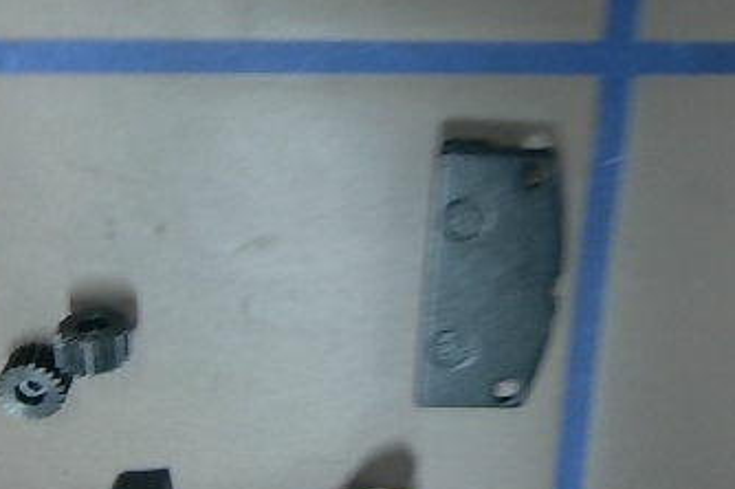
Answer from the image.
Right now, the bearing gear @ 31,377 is 197 mm from the gripper tips.
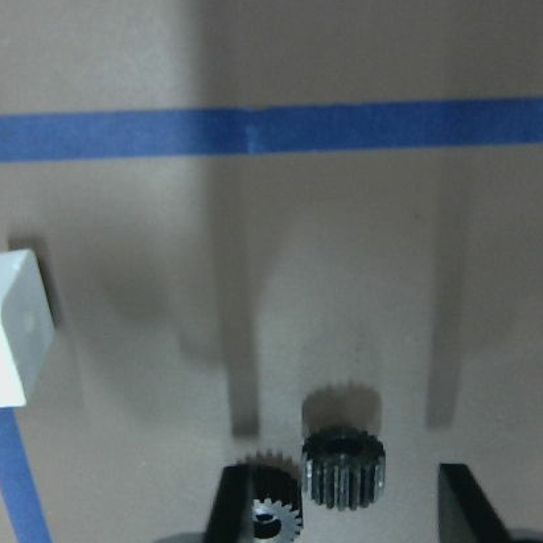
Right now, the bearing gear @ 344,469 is 12 mm from the gripper tips.
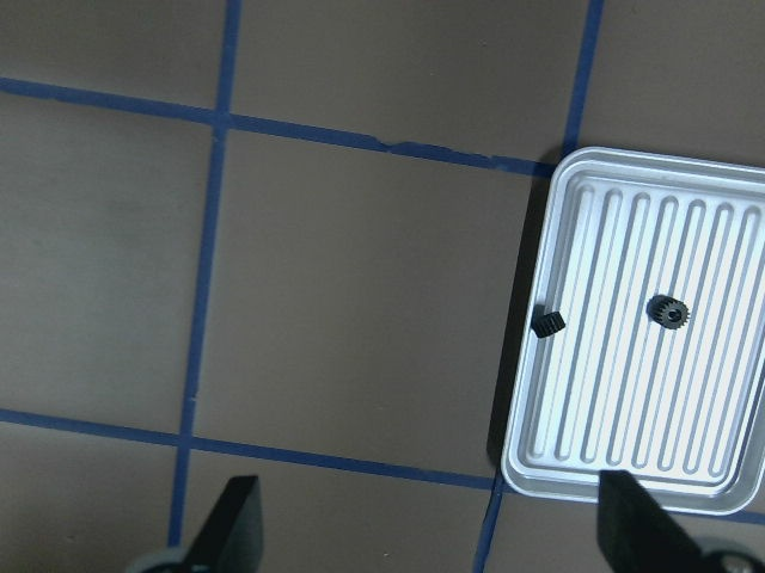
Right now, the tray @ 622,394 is 311 mm from the gripper tips.
